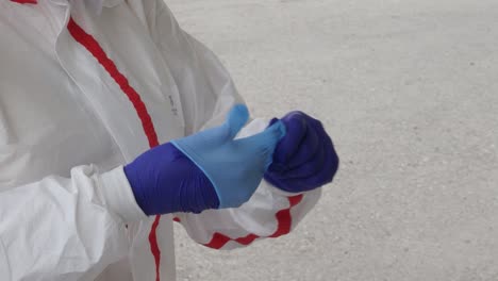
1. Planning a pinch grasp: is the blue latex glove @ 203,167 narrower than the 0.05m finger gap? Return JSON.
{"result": false}
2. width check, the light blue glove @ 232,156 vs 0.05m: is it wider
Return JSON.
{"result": true}
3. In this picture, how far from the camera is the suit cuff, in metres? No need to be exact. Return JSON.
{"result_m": 1.5}
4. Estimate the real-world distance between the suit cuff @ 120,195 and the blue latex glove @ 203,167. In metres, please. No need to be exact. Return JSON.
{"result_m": 0.1}
